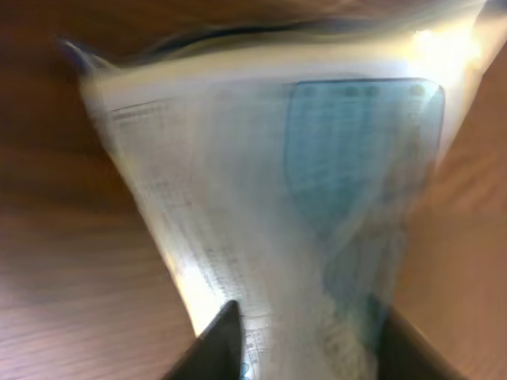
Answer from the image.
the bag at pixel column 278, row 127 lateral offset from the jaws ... left 0.3 inches
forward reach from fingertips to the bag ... 3.7 inches
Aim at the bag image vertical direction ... up
